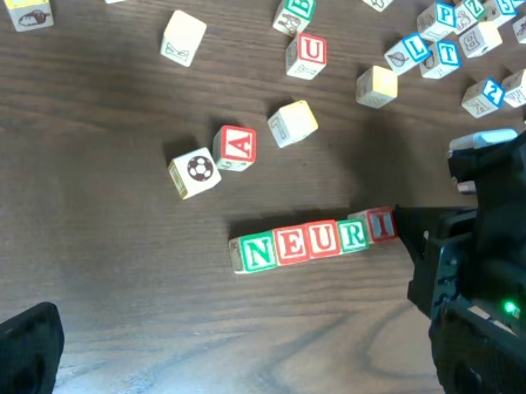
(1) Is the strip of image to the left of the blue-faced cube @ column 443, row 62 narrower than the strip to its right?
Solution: No.
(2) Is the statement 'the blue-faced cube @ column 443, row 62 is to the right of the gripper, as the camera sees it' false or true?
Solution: True.
